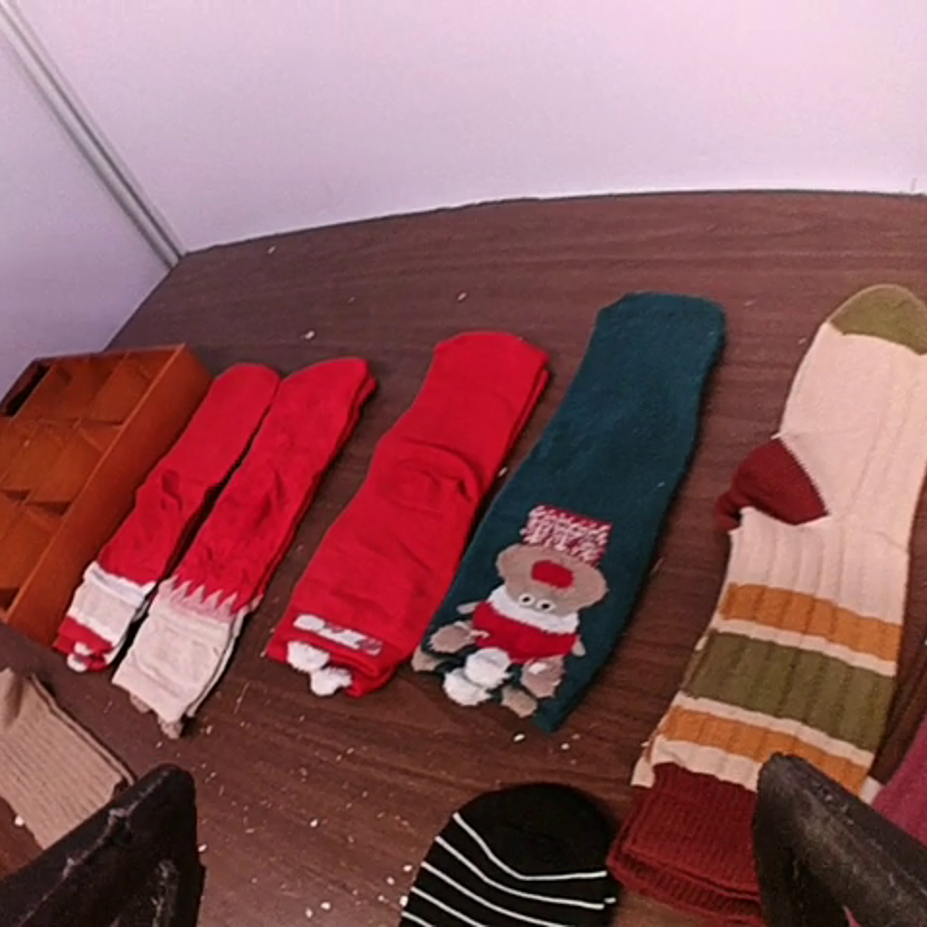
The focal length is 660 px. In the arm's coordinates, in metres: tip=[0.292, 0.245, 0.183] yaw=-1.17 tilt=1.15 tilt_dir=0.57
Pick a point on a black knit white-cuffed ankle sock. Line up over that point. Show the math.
Black knit white-cuffed ankle sock: pixel (518, 858)
Where the gripper would land: (632, 870)
Error right in the image ≈ -0.046 m
Error up in the image ≈ 0.011 m
Image right, in the arm's axes = (cos(yaw), sin(yaw)) = (cos(-1.17), sin(-1.17)) = (0.390, -0.921)
Image up, in the arm's axes = (-sin(yaw), cos(yaw)) = (0.921, 0.390)
Move = error right × image right + error up × image up = -0.046 × (0.390, -0.921) + 0.011 × (0.921, 0.390) = (-0.008, 0.047) m
Goal = tip + move = (0.292, 0.245) + (-0.008, 0.047) = (0.284, 0.292) m
Distance to move = √((-0.008)² + 0.047²) = 0.048 m
Lined up before the move (within 0.02 m)? 0.048 ≥ 0.02, so no
